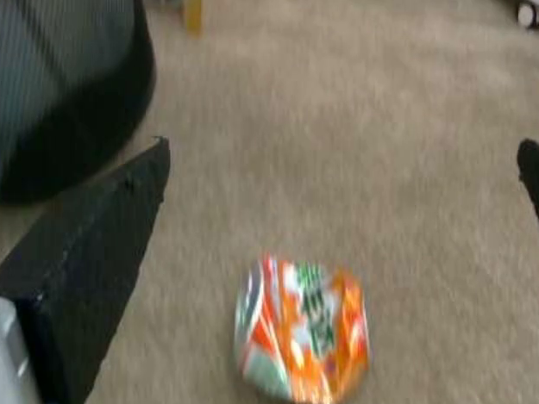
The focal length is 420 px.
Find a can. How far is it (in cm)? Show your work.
Position in the image: (303, 329)
Edges: (234, 322), (369, 345)
Apparent span = sqrt((369 - 234)^2 + (345 - 322)^2) = 137 px
Real span ≈ 10.3 cm
Depth = focal length * real span / apparent span = 420 * 10.3 / 137 = 31.6 cm
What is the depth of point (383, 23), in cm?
83.5
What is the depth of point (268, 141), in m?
0.51
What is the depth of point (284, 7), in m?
0.78
